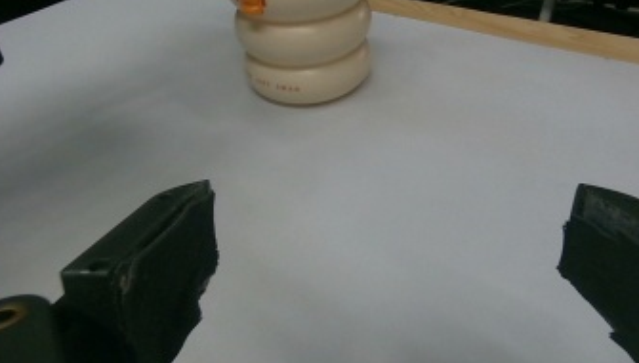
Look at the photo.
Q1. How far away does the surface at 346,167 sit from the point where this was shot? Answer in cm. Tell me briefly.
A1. 26.5 cm.

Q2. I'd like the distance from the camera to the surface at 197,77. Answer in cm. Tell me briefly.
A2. It's 36.7 cm away.

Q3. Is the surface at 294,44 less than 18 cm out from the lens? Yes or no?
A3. no

